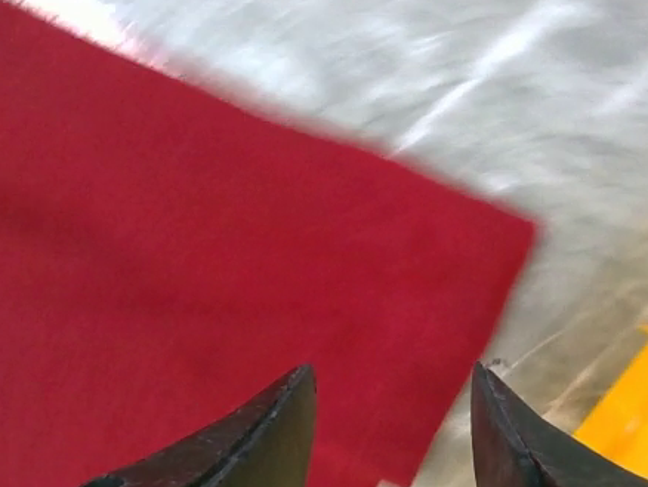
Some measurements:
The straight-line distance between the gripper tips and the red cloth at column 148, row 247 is 11.5 cm.
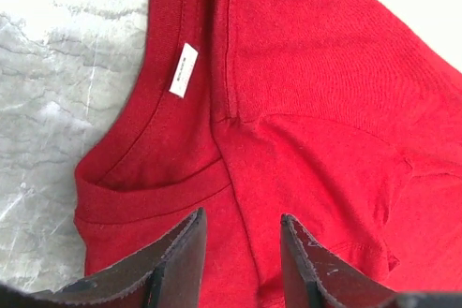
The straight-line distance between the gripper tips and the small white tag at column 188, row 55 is 10.0 cm.
